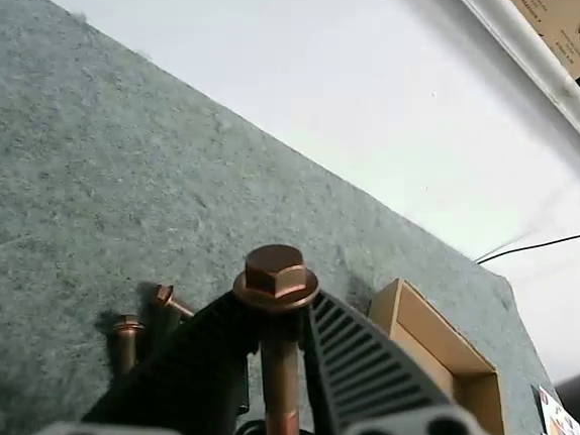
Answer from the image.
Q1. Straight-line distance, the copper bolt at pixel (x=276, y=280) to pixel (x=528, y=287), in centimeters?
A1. 89.2 centimetres.

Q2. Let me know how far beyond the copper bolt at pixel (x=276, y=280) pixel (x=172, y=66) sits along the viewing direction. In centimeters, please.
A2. 37.0 centimetres.

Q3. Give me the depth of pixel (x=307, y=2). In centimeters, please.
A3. 45.5 centimetres.

